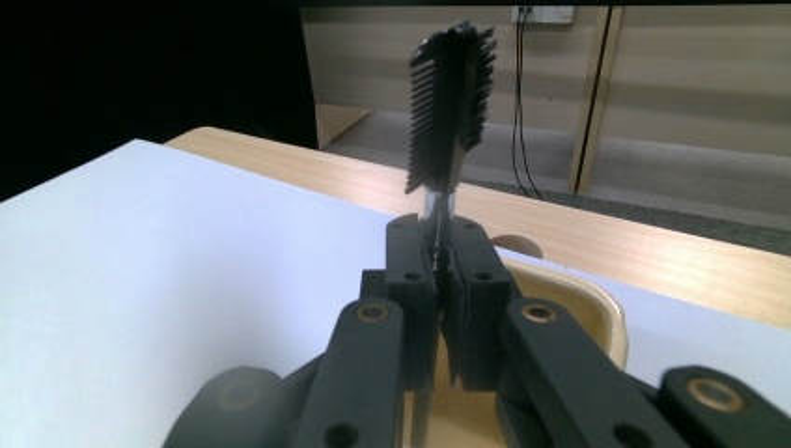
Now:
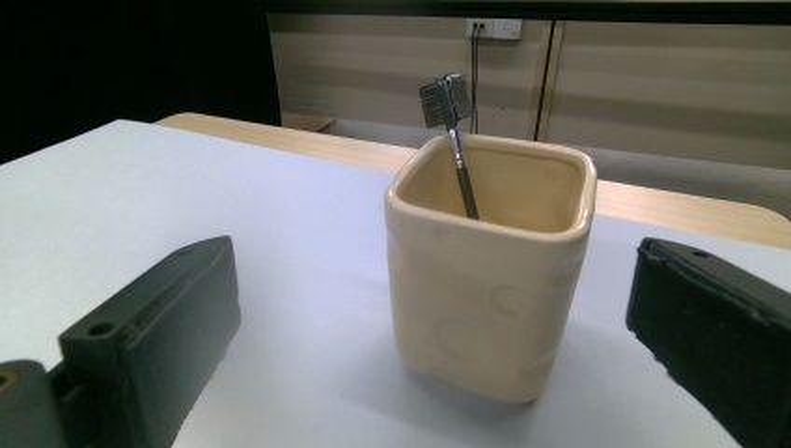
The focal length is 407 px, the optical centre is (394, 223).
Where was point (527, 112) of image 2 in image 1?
[578, 103]
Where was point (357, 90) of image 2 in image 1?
[394, 81]
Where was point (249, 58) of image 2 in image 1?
[282, 54]
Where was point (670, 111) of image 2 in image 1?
[751, 100]
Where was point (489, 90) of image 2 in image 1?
[536, 80]
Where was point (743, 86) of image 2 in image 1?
out of view
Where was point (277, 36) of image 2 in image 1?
[313, 27]
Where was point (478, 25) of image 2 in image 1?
[524, 9]
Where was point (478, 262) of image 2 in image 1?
out of view
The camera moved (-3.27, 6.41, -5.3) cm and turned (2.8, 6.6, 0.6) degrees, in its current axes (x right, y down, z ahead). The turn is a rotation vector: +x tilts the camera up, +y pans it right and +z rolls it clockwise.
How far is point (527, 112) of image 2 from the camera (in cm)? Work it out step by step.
In image 1: (578, 103)
Lens distortion: small
With the camera's turn undone = (578, 103) rotated by (-2.8, -6.6, -0.6) degrees = (521, 127)
Shift in y = 127 - 112 = 15 px
Pixels from centre = 127 - 223 = -96 px
Depth = (focal length * move down - pixels from centre * move ahead) / shift = (407 * 6.41 - (-96) * (-5.3)) / 15 = (2608.87 - 508.8) / 15 = 2100.07 / 15 = 140.0 cm
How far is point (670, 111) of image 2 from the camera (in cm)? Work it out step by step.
In image 1: (751, 100)
Lens distortion: small
With the camera's turn undone = (751, 100) rotated by (-2.8, -6.6, -0.6) degrees = (671, 128)
Shift in y = 128 - 111 = 17 px
Pixels from centre = 128 - 223 = -95 px
Depth = (focal length * move down - pixels from centre * move ahead) / shift = (407 * 6.41 - (-95) * (-5.3)) / 17 = (2608.87 - 503.5) / 17 = 2105.37 / 17 = 123.8 cm
